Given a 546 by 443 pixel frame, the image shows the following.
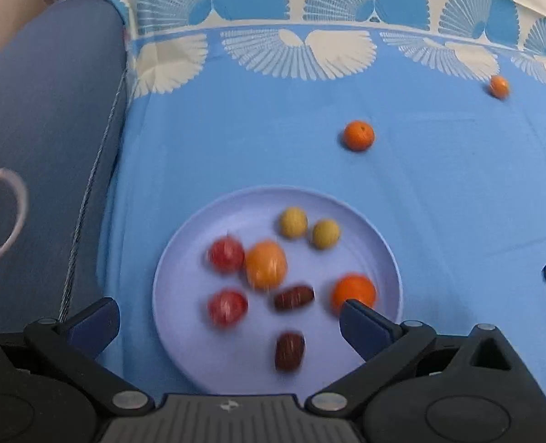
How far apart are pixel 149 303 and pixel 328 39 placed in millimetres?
534

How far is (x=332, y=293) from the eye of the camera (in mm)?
266

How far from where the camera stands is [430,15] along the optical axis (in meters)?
0.562

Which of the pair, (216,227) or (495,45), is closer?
(216,227)

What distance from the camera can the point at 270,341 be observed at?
0.256 meters

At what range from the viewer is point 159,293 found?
259mm

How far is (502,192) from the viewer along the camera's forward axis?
355 mm

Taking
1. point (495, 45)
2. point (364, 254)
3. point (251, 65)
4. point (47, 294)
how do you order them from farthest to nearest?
point (495, 45) → point (251, 65) → point (364, 254) → point (47, 294)

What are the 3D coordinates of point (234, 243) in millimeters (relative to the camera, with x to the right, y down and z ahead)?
(-33, 19, 284)

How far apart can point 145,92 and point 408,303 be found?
1.523ft

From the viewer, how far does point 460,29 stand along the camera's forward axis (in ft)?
1.916

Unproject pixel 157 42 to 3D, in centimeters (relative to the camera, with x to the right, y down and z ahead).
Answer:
(-19.2, -31.3, 50.3)

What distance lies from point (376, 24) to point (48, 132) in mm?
606

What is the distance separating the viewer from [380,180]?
14.57 inches

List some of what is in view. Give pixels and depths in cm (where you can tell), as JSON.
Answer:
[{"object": "dark blue cushion", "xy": [37, 107], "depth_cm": 24.7}, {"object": "lilac plate", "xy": [388, 252], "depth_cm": 28.1}, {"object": "white cable", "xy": [20, 208]}]

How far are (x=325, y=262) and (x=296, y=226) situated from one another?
0.042 metres

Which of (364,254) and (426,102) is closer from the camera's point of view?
(364,254)

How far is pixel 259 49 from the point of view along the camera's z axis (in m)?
0.531
